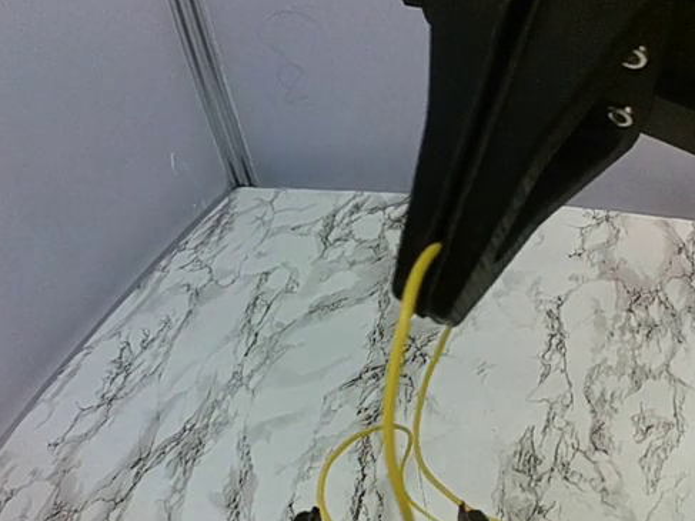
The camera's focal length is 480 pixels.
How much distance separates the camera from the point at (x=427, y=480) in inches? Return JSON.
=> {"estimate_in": 12.0}
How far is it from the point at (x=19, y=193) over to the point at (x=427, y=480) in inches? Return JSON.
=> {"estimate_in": 19.8}
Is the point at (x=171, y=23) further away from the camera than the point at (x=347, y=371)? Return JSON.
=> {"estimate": true}
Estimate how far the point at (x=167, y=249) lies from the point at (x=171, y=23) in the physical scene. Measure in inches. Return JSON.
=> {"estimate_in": 12.7}
